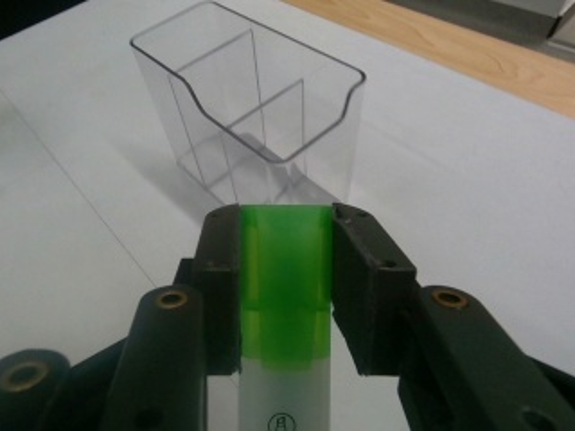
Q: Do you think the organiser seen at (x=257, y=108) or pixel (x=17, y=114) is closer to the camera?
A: organiser seen at (x=257, y=108)
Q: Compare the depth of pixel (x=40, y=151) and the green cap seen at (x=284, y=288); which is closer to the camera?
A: green cap seen at (x=284, y=288)
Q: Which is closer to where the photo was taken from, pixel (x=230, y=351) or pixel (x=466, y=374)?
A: pixel (x=466, y=374)
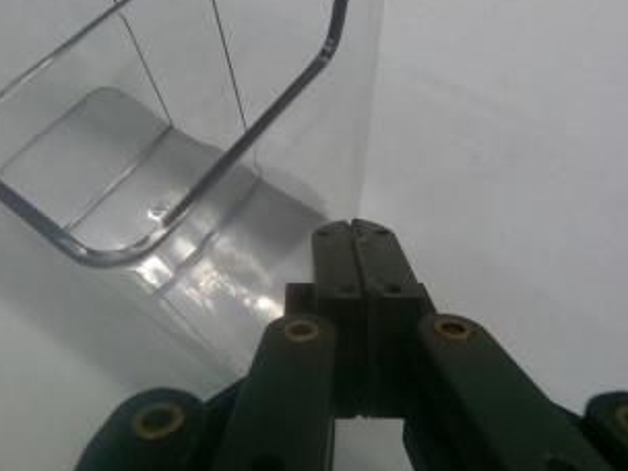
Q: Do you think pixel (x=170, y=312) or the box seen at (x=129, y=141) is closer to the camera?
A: pixel (x=170, y=312)
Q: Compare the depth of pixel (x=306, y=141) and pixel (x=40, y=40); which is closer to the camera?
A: pixel (x=306, y=141)
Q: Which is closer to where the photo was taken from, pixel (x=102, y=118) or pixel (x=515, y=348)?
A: pixel (x=515, y=348)
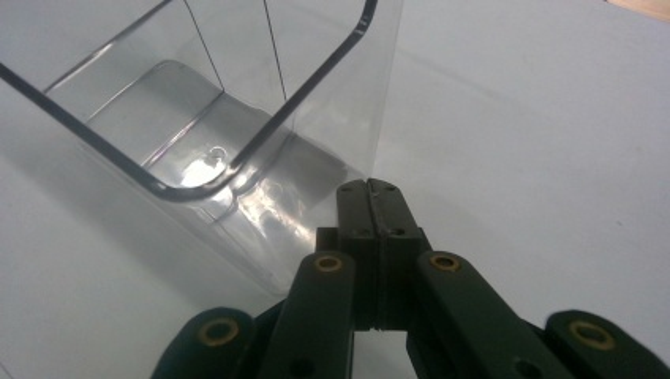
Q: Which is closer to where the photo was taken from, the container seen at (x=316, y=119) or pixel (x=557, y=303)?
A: pixel (x=557, y=303)
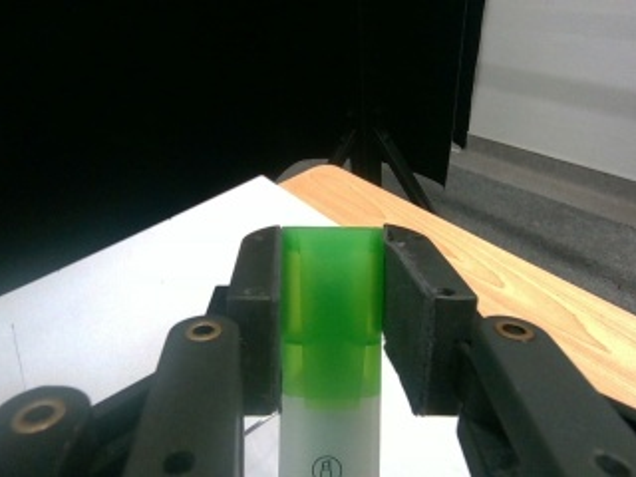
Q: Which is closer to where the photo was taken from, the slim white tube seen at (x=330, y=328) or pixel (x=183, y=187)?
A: slim white tube seen at (x=330, y=328)
